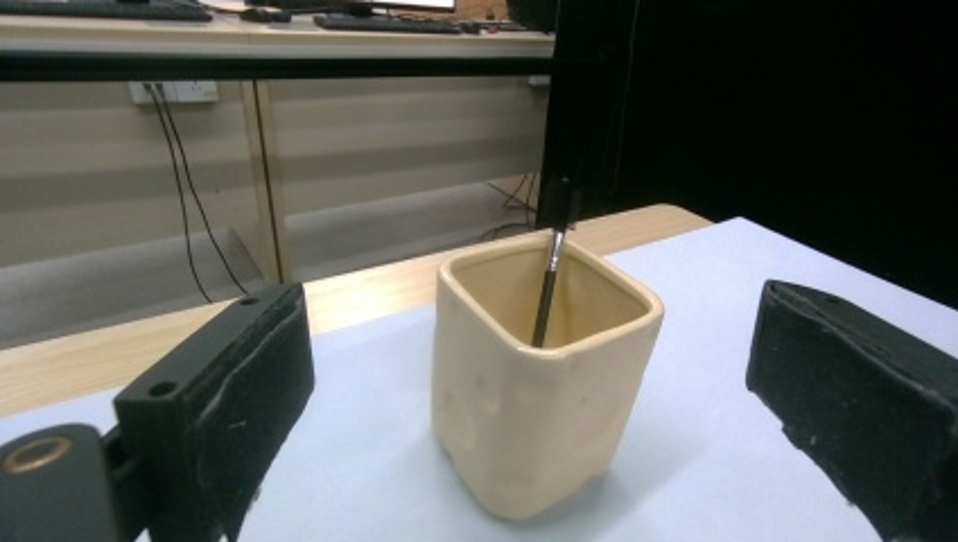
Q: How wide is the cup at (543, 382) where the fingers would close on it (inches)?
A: 4 inches.
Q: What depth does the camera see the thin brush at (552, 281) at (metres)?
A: 0.25 metres.
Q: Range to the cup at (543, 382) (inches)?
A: 7 inches.
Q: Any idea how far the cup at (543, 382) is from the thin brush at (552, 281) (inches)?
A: 3 inches.
